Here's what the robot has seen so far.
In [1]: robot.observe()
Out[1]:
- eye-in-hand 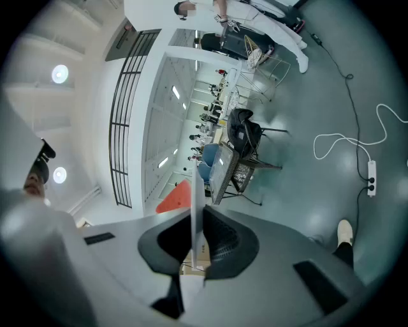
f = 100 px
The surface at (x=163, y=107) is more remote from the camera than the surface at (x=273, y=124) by 2.13 m.
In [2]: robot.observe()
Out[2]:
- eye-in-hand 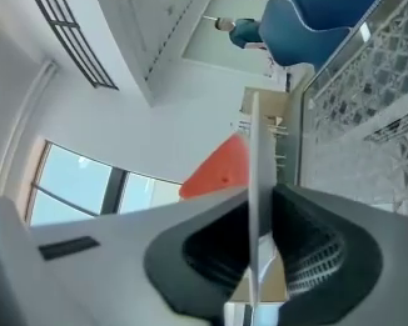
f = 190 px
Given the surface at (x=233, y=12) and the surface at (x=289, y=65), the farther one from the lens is the surface at (x=233, y=12).
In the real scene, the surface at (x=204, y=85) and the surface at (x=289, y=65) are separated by 2.88 m, point to point.
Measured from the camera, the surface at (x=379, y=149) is 0.20 m away.
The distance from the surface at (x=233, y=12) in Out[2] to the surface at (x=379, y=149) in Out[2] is 5.43 m.
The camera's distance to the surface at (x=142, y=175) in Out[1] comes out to 2.59 m.
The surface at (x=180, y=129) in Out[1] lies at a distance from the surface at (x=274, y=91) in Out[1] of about 5.73 m.
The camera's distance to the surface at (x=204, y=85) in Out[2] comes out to 3.58 m.
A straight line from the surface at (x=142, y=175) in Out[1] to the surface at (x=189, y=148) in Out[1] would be 4.30 m long.
